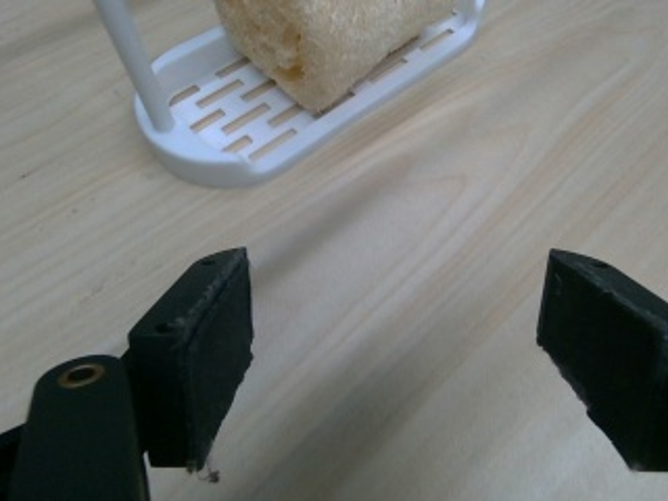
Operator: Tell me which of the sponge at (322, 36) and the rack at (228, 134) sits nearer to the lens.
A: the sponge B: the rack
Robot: A
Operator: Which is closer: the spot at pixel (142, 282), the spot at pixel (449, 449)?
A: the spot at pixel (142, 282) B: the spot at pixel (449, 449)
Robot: B
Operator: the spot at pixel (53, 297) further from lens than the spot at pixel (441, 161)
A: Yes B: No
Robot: B
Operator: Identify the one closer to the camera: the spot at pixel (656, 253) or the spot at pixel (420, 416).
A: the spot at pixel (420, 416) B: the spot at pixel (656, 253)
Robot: A
